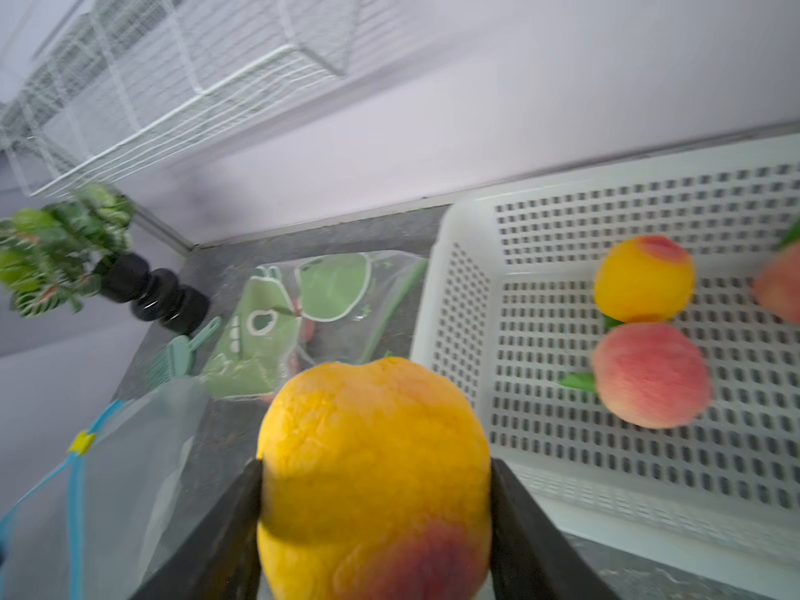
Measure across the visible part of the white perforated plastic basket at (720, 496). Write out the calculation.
Physical span ≈ 26.6 cm
Opposite edges: (630, 161), (630, 551)
Apparent span = 551 - 161 = 390 px
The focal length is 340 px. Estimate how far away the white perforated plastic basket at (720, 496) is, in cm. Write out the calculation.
Depth = focal length * physical span / apparent span = 340 * 26.6 / 390 = 23.2 cm
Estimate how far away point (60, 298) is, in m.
0.505
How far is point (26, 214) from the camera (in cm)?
46.3
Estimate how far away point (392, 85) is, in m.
0.415
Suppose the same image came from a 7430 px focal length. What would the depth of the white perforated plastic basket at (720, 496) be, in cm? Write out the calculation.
Depth = focal length * physical span / apparent span = 7430 * 26.6 / 390 = 506.8 cm
